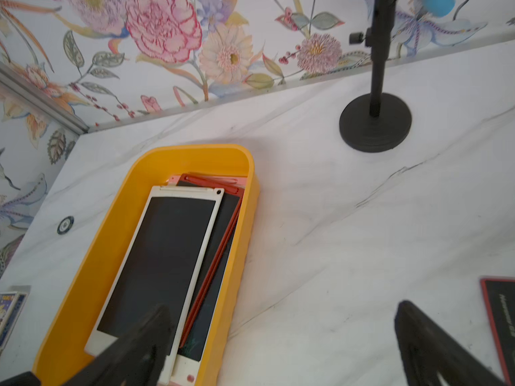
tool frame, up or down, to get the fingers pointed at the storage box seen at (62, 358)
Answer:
down
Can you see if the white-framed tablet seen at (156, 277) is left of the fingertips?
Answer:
yes
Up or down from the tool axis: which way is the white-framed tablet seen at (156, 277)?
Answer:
down
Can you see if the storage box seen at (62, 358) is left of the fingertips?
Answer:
yes
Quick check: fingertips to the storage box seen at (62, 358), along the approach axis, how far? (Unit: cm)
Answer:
about 10.7 cm
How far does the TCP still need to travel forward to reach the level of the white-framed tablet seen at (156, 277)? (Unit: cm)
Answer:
about 19.2 cm
